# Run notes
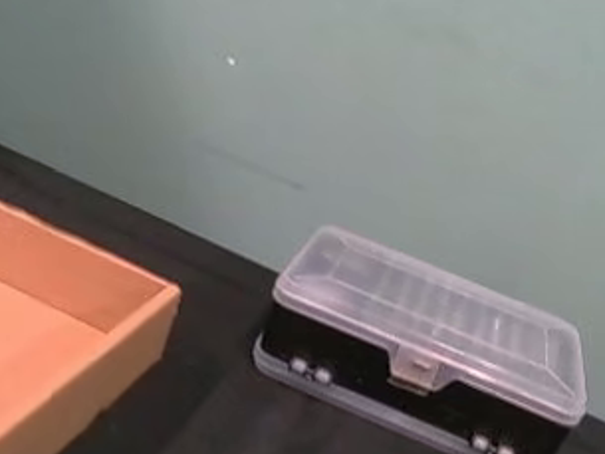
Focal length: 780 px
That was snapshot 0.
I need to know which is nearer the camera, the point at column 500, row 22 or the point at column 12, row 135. The point at column 500, row 22
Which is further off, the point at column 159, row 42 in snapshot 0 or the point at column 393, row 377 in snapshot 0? The point at column 159, row 42 in snapshot 0
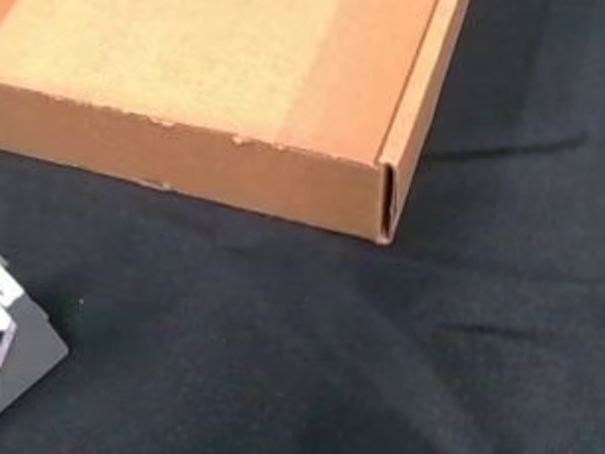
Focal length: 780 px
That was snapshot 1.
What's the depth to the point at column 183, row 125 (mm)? 230 millimeters
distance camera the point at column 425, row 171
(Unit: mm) 267 millimeters
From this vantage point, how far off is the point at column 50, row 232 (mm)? 258 millimeters
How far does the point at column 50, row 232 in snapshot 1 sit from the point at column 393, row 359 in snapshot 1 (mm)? 120 millimeters
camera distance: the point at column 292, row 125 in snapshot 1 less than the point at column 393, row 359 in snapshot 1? Nope
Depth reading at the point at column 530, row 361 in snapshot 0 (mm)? 378 millimeters
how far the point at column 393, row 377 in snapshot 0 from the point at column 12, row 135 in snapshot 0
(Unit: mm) 629 millimeters
